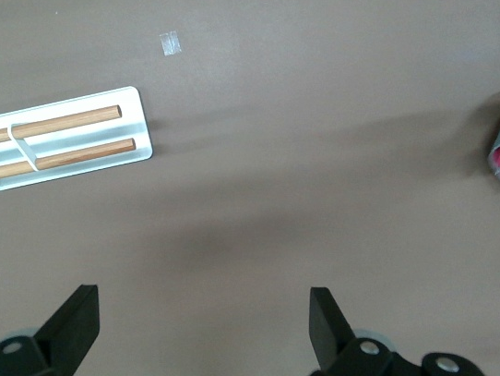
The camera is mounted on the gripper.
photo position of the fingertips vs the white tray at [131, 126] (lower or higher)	lower
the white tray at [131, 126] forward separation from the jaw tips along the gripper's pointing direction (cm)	35.7
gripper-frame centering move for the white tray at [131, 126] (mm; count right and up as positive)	(-129, 77)
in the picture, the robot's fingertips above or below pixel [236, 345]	above
